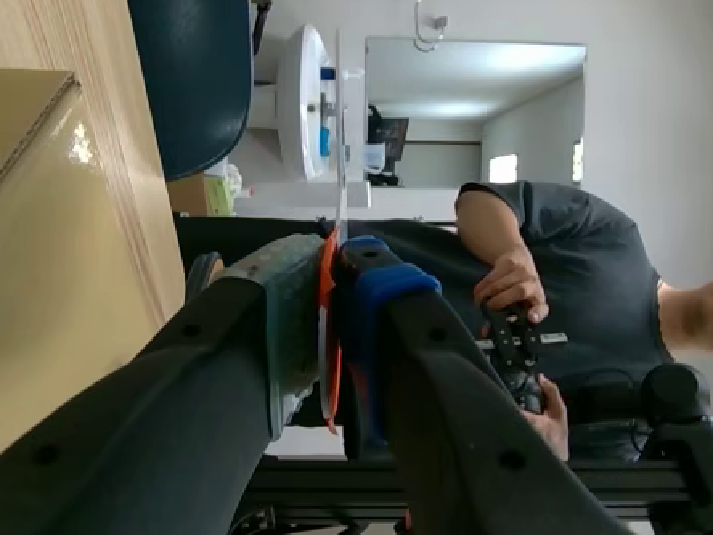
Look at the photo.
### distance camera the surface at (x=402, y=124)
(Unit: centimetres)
~295.2 centimetres.

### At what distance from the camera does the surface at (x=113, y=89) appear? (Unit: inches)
~17.5 inches.

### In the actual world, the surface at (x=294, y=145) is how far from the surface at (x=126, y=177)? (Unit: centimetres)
~177.1 centimetres.

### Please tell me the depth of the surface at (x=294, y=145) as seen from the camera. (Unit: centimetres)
~220.6 centimetres.

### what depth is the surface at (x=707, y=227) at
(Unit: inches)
~98.1 inches.

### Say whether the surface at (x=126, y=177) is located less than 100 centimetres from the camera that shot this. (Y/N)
Y.

